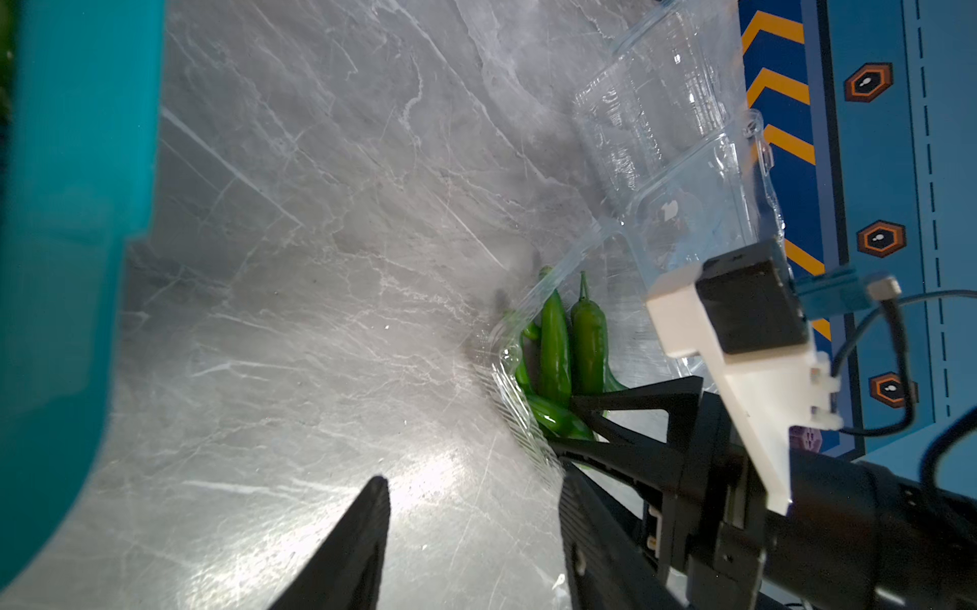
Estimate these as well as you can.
side offset from the jaws to the pepper @ (554,337): right by 0.052 metres
gripper approach distance the pepper @ (554,337): 0.134 metres
